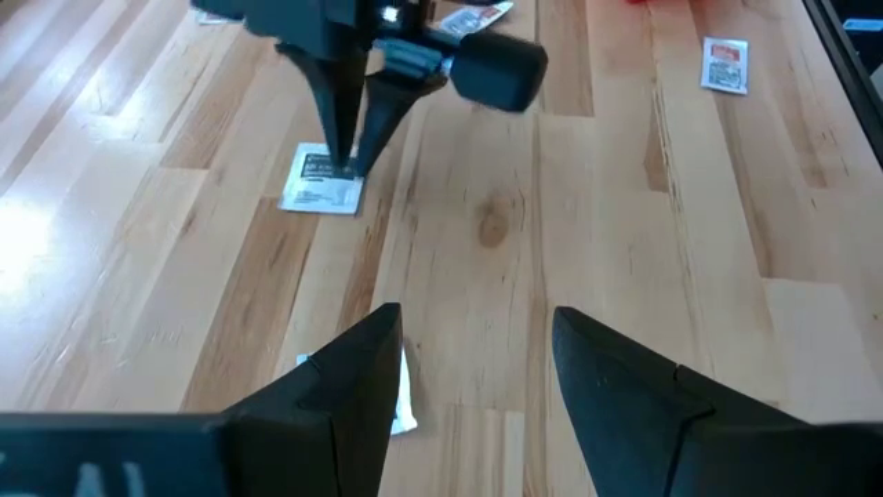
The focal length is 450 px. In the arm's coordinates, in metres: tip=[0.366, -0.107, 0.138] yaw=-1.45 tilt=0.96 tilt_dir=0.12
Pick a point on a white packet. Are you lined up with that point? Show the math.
White packet: at (725, 57)
Going straight down, the gripper lands at: (465, 446)
Offset right in the image ≈ 0.212 m
Offset up in the image ≈ 0.281 m
Image right, in the arm's axes = (cos(yaw), sin(yaw)) = (cos(-1.45), sin(-1.45)) = (0.121, -0.993)
Image up, in the arm's axes = (-sin(yaw), cos(yaw)) = (0.993, 0.121)
Move = offset right · image right + offset up · image up = 0.212 · (0.121, -0.993) + 0.281 · (0.993, 0.121) = (0.305, -0.177) m
New position = tip + move = (0.366, -0.107) + (0.305, -0.177) = (0.671, -0.284) m
Distance to move = √(0.305² + (-0.177)²) = 0.353 m
Lined up (within 0.02 m)? 0.353 ≥ 0.02, so no
